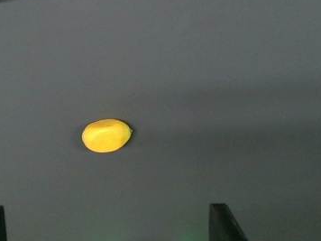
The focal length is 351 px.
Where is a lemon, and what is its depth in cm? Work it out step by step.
Position in the image: (106, 135)
Opposite edges: (82, 140), (131, 131)
Size in pixels = √((131 − 82)² + (140 − 131)²) = 50 px
Actual size ≈ 8.6 cm
Distance = focal length × actual size / size in pixels = 351 × 8.6 / 50 = 60.4 cm
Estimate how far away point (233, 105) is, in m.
0.599
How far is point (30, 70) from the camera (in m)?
0.599
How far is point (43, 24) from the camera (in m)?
0.574
